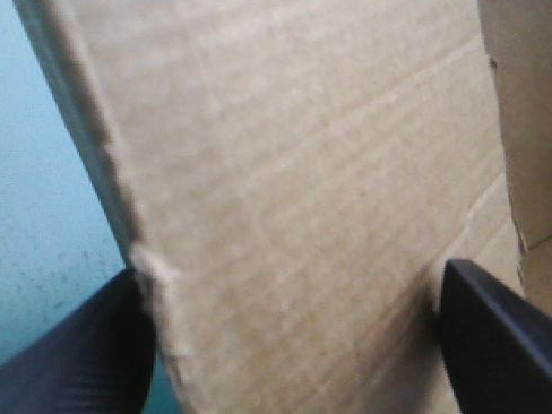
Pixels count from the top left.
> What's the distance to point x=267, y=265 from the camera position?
9.3 centimetres
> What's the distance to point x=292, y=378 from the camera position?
9.8 centimetres
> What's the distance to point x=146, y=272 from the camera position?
7.9 centimetres
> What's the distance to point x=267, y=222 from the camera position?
9.2 centimetres
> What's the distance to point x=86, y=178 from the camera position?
38.9 centimetres
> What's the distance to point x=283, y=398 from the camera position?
9.7 centimetres
